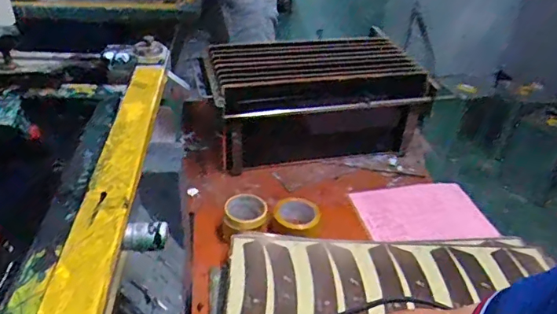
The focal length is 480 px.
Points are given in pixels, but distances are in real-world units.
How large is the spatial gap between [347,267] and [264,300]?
169 mm

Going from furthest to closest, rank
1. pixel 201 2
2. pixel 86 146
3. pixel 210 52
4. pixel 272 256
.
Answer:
pixel 201 2 > pixel 210 52 > pixel 272 256 > pixel 86 146

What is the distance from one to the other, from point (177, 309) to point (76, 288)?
393mm

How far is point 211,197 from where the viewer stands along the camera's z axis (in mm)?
1140

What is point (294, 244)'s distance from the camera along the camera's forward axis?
0.94 metres

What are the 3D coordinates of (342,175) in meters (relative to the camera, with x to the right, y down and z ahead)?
(0.162, 0.045, 1.207)

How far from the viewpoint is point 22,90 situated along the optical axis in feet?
2.13

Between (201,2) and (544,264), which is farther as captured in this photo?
(201,2)

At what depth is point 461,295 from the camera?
87.5 cm

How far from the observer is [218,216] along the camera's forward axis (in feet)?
3.64

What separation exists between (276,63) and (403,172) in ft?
1.40

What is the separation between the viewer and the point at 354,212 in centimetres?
107.1

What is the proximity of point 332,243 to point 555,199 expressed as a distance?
1.42 m

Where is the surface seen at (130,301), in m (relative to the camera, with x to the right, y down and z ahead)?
(-0.195, 0.191, 0.636)

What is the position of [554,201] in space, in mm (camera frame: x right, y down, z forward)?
(1108, 180, 1932)

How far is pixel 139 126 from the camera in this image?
53.9 centimetres

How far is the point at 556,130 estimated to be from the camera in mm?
1916

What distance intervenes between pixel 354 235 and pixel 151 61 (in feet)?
2.00

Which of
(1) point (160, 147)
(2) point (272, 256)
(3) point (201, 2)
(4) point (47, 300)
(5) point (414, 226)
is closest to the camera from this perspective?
(4) point (47, 300)

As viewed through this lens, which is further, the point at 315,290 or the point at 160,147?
the point at 315,290

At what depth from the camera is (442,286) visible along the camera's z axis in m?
0.89

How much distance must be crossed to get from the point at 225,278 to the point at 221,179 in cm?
33.9
